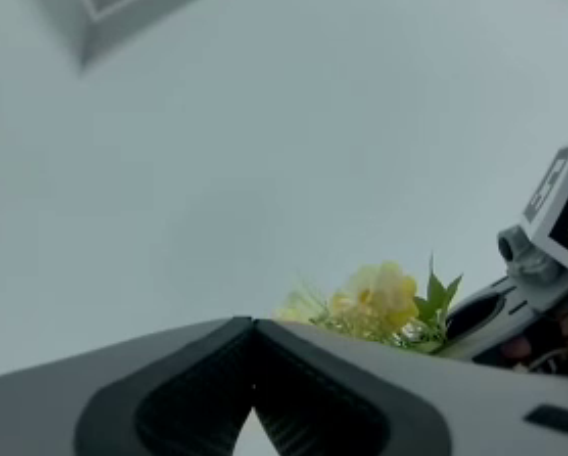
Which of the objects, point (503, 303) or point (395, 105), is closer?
point (503, 303)

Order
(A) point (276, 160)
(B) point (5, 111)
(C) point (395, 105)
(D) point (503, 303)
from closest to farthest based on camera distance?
(D) point (503, 303) → (B) point (5, 111) → (A) point (276, 160) → (C) point (395, 105)

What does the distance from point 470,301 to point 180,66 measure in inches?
25.53

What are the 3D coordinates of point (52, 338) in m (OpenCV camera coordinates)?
(-0.399, 0.212, 0.456)

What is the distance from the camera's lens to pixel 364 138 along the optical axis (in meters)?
0.595

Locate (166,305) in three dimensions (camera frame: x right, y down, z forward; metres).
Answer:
(-0.194, 0.135, 0.498)

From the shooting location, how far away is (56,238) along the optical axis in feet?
1.585

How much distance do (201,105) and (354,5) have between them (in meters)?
0.499

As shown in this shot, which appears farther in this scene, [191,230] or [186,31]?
[186,31]

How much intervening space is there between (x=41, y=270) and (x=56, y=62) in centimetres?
41.0

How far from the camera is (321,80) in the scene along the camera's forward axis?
610mm

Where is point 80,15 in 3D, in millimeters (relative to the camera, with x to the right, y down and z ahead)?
(-470, -481, 513)

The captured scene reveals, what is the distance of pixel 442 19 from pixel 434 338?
2.882 ft

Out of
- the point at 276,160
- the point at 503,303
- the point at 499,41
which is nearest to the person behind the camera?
the point at 503,303

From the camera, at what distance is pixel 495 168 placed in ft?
2.046

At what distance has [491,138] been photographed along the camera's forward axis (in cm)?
63.9

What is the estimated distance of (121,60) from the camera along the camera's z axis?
1.851 ft

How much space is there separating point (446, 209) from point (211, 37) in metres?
0.629

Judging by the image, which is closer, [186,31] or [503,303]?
[503,303]

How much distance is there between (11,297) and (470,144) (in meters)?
0.926

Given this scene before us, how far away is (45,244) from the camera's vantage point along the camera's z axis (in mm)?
476

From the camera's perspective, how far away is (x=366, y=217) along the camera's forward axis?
0.565 meters

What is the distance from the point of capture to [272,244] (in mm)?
537
